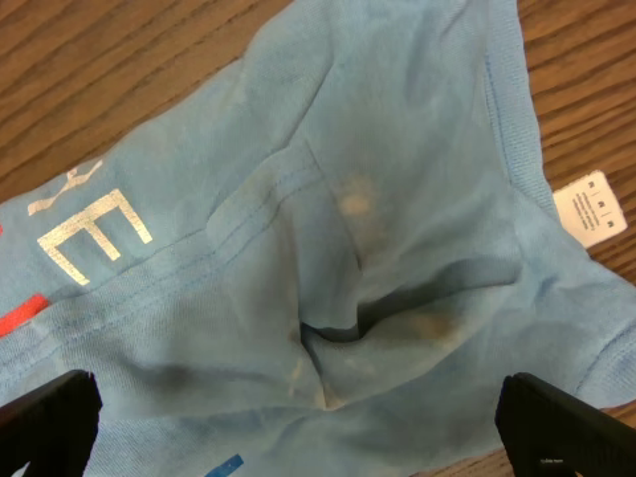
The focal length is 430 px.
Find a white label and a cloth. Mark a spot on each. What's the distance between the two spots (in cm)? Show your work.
White label: at (586, 200), depth ~ 16.9 cm
Cloth: at (304, 266), depth ~ 15.6 cm
Offset across the image ~ 11.5 cm
Depth offset = 16.9 - 15.6 = 1.3 cm
Total distance = sqrt(offset across the image**2 + depth offset**2) = sqrt(11.5**2 + 1.3**2) = 11.6 cm
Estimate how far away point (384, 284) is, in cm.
16.3
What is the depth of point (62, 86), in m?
0.171
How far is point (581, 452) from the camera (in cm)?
6.9
